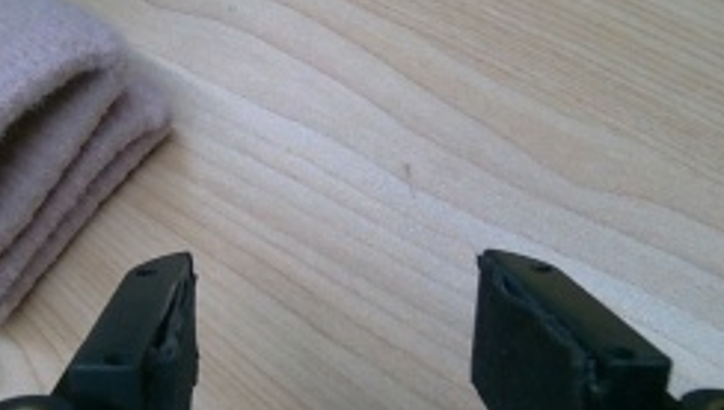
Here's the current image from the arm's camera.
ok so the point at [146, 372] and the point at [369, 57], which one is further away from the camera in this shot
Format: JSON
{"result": "point at [369, 57]"}
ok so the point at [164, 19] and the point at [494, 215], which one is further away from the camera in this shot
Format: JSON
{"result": "point at [164, 19]"}
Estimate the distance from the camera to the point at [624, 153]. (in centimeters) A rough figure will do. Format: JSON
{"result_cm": 17}
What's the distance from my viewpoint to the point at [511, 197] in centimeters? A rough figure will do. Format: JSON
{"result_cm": 17}
